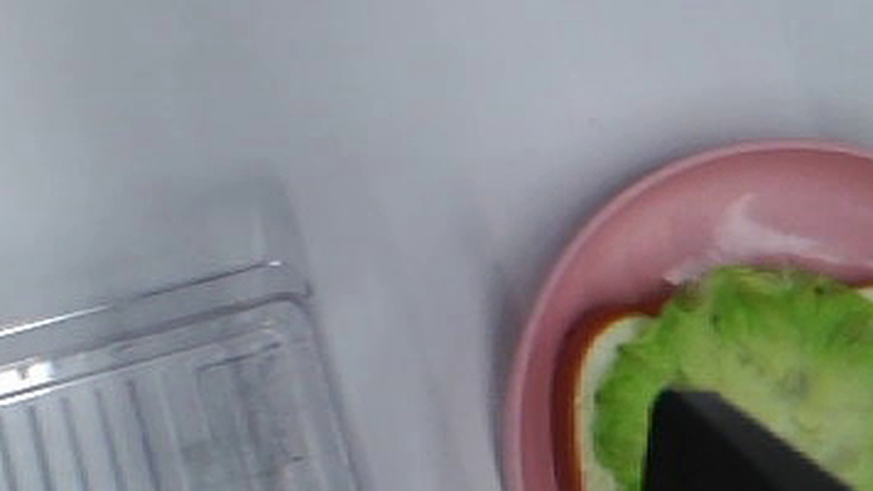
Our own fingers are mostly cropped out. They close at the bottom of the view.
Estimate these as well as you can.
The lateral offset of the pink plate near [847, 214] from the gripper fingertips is 7.8 inches to the right.
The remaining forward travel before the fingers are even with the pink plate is 11.2 inches.
